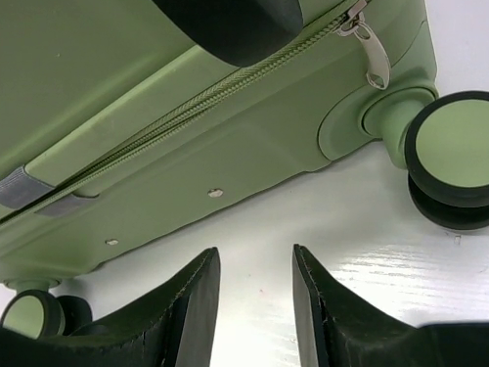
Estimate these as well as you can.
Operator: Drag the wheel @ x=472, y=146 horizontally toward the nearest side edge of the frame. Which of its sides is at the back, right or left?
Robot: left
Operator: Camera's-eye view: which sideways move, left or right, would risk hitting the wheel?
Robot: right
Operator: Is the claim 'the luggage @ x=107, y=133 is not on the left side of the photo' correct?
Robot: no
